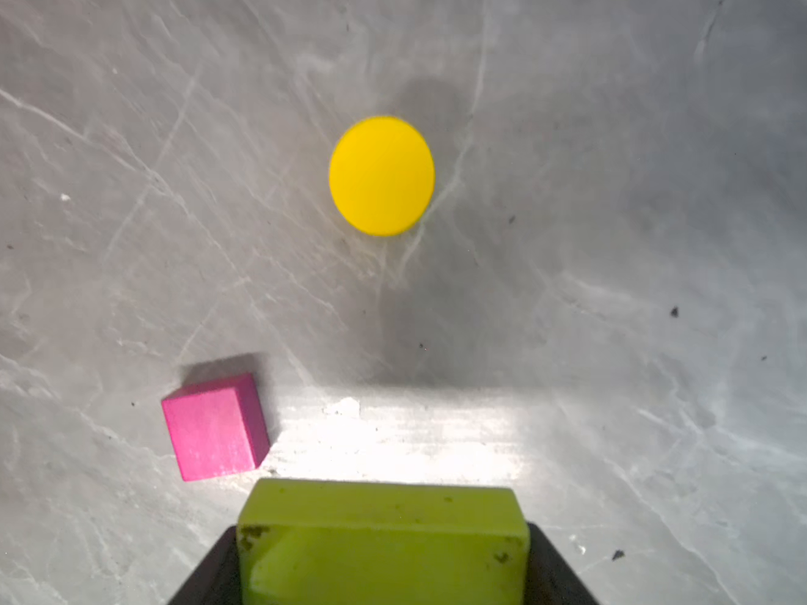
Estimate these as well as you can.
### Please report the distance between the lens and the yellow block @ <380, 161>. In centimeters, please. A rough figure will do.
11 centimeters.

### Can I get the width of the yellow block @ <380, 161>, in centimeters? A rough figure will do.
3 centimeters.

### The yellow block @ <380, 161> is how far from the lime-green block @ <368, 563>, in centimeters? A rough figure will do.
9 centimeters.

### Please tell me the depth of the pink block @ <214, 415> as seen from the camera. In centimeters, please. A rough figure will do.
15 centimeters.

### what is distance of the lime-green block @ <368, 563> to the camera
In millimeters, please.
85 millimeters.

